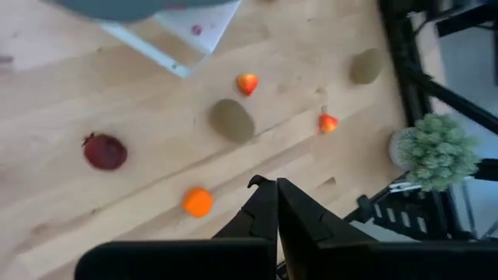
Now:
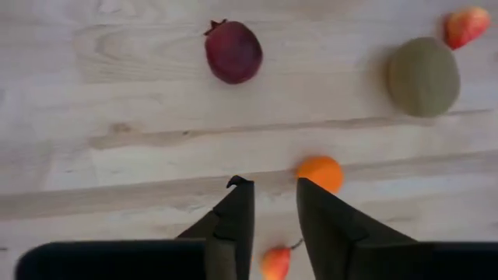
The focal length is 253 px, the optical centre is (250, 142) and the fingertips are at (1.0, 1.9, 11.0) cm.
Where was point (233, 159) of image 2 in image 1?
[134, 215]
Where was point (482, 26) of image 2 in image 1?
[254, 81]
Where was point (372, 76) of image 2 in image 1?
[206, 127]
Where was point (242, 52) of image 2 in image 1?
[109, 152]
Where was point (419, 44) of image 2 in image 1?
[221, 104]
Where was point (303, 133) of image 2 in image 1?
[176, 178]
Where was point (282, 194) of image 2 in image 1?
[180, 222]
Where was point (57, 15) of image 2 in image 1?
out of view
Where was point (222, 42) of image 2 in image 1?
[94, 150]
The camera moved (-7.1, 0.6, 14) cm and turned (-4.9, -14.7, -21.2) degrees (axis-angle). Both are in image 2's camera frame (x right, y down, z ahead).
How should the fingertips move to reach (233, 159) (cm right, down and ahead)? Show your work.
Same point in image 1: (134, 215)
Lens distortion: small
Without the rotation = (134, 215) rotated by (4.9, 14.7, 21.2) degrees = (193, 156)
Parallax in x = 193 − 233 = -40 px
Pixels from centre = 193 − 250 = -57 px
Depth = (focal length × move right − pixels from centre × move ahead) ÷ parallax = (253 × (-7.1) − (-57) × 14) ÷ (-40) = (-1796.3 − (-798)) ÷ (-40) = -998.3 ÷ (-40) = 25.0 cm
Right of the camera = (x − centre x) × depth ÷ focal length = (233 − 250) × 25.0 ÷ 253 = -1.7 cm
Down from the camera = (y − centre y) × depth ÷ focal length = (159 − 142) × 25.0 ÷ 253 = 1.7 cm
From the fingertips = (right, down, depth) − fingertips = (-1.7, 1.7, 25.0) − (1.0, 1.9, 11.0) = (-2.7, -0.2, 14.0) cm
Is that point where the fingertips would close? no
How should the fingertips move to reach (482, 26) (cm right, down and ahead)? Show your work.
Same point in image 1: (254, 81)
Lens distortion: small
Without the rotation = (254, 81) rotated by (4.9, 14.7, 21.2) degrees = (348, 73)
Parallax in x = 348 − 482 = -134 px
Pixels from centre = 348 − 250 = 98 px
Depth = (focal length × move right − pixels from centre × move ahead) ÷ parallax = (253 × (-7.1) − 98 × 14) ÷ (-134) = (-1796.3 − 1372) ÷ (-134) = -3168.3 ÷ (-134) = 23.6 cm
Right of the camera ≈ 21.9 cm
Down from the camera ≈ -11.0 cm
From the fingertips = (right, down, depth) − fingertips = (21.9, -11.0, 23.6) − (1.0, 1.9, 11.0) = (20.9, -12.9, 12.6) cm
Is that point where the fingertips would close? no
